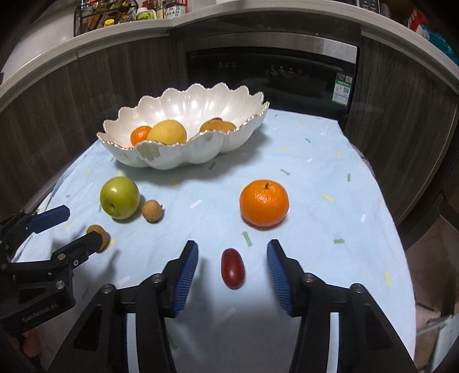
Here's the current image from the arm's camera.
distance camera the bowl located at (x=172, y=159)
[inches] It's about 7.4 inches away.
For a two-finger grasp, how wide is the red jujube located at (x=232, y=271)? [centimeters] Around 1.9 centimeters, I'd say.
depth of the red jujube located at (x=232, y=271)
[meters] 0.123 meters, roughly.
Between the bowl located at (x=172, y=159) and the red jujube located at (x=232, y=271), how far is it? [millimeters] 135 millimeters or so.
